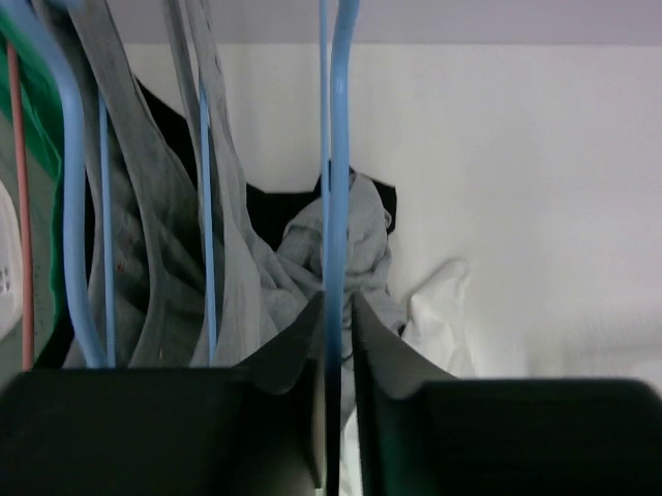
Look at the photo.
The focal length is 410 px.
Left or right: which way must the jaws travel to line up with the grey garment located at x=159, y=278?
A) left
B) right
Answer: A
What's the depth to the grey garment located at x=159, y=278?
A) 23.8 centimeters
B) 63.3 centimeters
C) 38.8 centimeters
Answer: A
